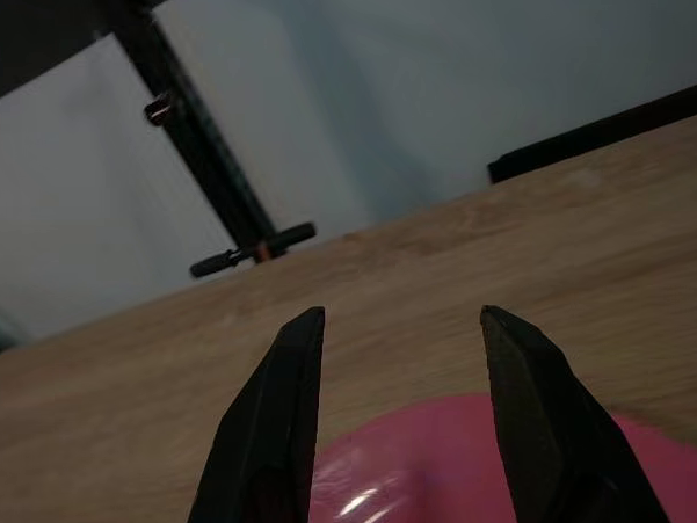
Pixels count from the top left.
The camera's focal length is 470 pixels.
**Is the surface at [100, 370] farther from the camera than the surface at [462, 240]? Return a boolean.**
True

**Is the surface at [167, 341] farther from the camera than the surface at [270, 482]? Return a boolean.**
True

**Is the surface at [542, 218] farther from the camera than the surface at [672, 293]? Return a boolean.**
True

